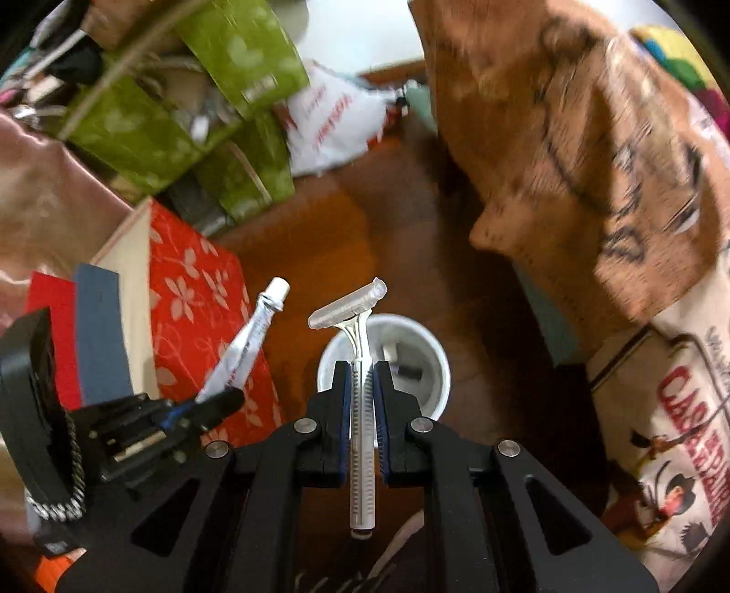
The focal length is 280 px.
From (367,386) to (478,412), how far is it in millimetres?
478

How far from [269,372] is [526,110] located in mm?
647

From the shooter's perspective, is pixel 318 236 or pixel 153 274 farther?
pixel 318 236

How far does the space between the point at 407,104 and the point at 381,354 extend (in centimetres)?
74.0

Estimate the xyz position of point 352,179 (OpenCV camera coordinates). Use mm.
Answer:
(-11, -329, 707)

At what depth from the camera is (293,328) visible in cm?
62.9

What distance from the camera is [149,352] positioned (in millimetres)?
305

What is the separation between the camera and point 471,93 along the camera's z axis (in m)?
0.242

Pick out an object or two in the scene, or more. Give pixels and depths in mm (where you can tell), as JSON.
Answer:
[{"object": "bin", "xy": [437, 364], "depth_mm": 378}, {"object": "clear blade cover", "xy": [360, 328]}]

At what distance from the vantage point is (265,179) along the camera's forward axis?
0.648 meters

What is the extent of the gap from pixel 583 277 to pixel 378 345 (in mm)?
391

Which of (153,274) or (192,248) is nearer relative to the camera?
(153,274)

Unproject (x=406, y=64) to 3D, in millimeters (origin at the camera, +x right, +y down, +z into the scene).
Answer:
(183, -865, 740)

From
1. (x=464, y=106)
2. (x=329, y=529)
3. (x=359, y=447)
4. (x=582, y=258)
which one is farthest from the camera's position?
(x=329, y=529)

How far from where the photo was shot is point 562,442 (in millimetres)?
420

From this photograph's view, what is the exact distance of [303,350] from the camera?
61.0 cm

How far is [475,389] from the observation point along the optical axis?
0.505 m

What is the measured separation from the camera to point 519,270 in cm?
52.1
